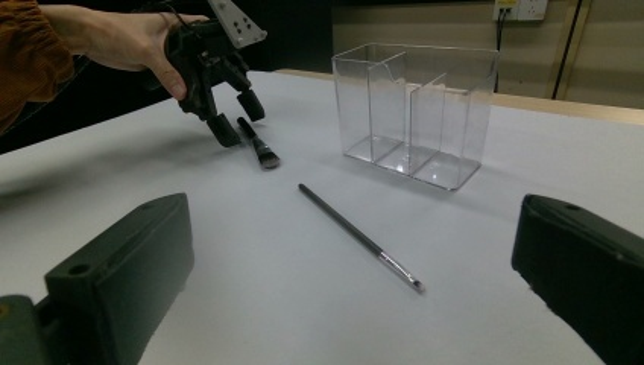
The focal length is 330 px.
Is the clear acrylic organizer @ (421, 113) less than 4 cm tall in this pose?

nope

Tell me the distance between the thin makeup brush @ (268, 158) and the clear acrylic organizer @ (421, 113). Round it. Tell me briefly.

Around 16 cm, point to point.

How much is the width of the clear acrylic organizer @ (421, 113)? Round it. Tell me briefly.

Around 13 cm across.

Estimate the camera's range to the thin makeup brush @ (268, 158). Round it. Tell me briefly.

Depth: 34 cm.

